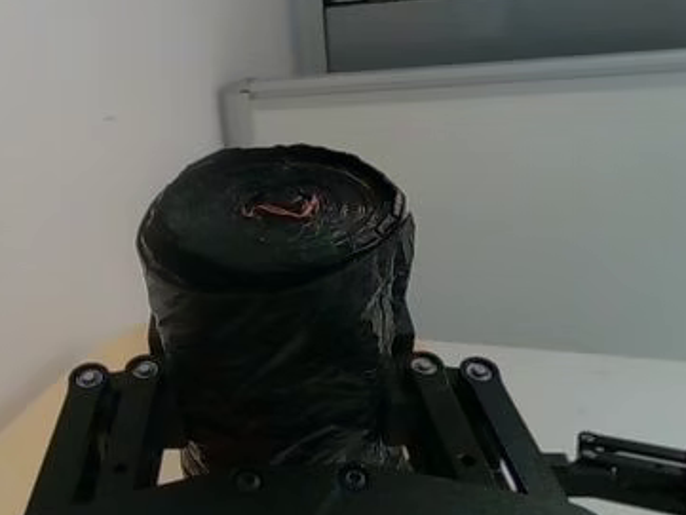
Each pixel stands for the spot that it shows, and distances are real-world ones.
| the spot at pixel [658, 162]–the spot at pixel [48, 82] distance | 61 centimetres. |
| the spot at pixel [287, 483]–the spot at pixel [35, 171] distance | 46 centimetres. |
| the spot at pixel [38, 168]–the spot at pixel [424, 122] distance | 45 centimetres. |
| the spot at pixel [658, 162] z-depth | 81 centimetres. |
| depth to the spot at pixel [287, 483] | 13 centimetres. |
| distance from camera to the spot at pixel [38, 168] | 53 centimetres. |
